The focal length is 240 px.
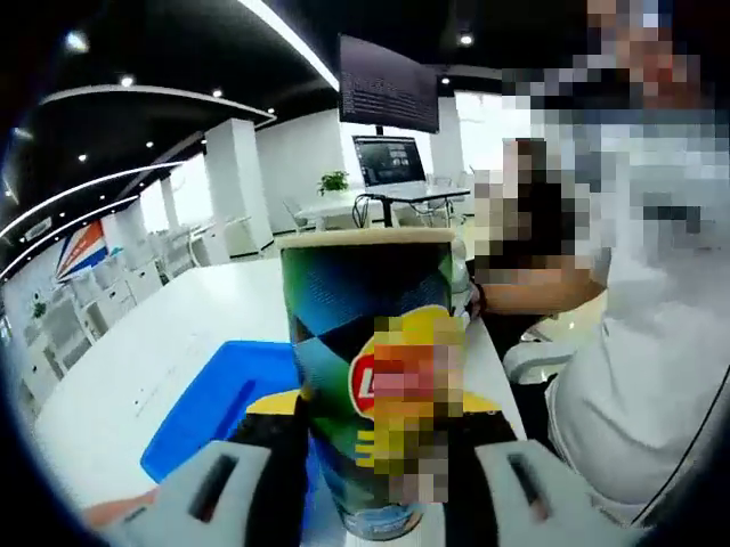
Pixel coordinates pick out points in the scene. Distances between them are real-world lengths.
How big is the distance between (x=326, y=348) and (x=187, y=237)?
2.90 meters

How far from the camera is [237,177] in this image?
337.8 cm

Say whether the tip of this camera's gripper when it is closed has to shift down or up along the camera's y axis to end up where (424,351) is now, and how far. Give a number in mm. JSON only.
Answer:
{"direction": "up", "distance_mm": 28}

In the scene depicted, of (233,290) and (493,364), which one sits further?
(233,290)

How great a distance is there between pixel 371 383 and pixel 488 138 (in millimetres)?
4505

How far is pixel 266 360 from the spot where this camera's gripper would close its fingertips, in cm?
21.4

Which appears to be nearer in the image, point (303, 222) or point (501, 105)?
point (303, 222)

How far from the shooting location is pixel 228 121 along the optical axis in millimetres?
2989

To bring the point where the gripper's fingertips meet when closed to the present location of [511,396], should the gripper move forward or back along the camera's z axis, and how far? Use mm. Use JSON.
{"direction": "forward", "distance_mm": 107}

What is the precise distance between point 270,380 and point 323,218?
6.866 feet

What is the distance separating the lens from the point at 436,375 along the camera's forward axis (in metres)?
0.07

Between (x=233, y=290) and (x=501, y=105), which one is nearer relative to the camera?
(x=233, y=290)

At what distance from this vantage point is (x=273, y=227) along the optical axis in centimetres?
462.2

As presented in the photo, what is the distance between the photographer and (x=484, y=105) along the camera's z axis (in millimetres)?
3057

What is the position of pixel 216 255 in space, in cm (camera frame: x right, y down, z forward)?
(-194.4, -27.8, 251.9)

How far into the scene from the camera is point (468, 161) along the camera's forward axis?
3512mm

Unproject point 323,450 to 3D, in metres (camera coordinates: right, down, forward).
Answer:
(-0.021, 0.073, 0.082)

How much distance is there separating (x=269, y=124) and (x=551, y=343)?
5.40 metres

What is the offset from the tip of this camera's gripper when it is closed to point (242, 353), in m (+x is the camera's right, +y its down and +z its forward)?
(-0.176, 0.053, 0.159)

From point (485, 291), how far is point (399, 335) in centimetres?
36.4

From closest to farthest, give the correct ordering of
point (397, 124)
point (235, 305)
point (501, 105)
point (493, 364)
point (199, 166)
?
point (493, 364) → point (235, 305) → point (397, 124) → point (501, 105) → point (199, 166)

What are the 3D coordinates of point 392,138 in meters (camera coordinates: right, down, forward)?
(0.086, -0.603, 0.911)

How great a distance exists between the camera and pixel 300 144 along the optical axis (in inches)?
157.89

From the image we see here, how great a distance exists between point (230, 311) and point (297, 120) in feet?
15.53

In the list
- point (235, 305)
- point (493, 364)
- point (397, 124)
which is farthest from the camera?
point (397, 124)

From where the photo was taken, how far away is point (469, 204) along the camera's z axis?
4121mm

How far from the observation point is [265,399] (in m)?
0.09
